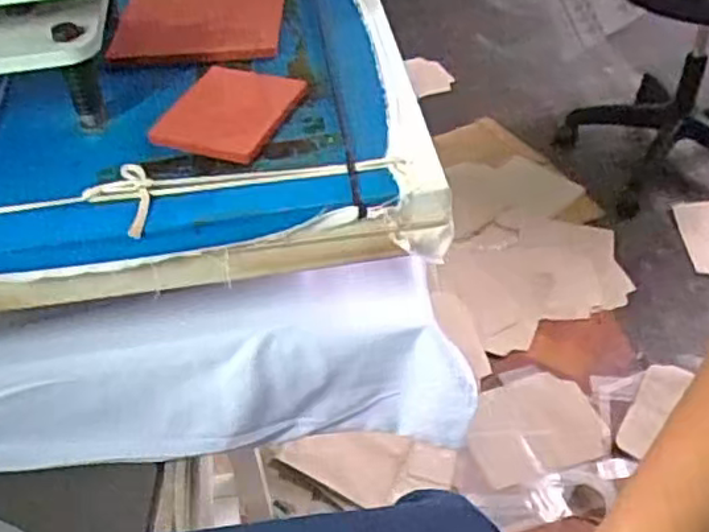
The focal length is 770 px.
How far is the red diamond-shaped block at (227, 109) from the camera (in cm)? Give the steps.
Edges: (148, 139), (306, 84)
Real size ≈ 11.5 cm
Size in pixels = sqrt((306 - 148)^2 + (139 - 84)^2) = 167 px
Distance from the camera = focal length * real size / size in pixels = 770 * 11.5 / 167 = 53.0 cm
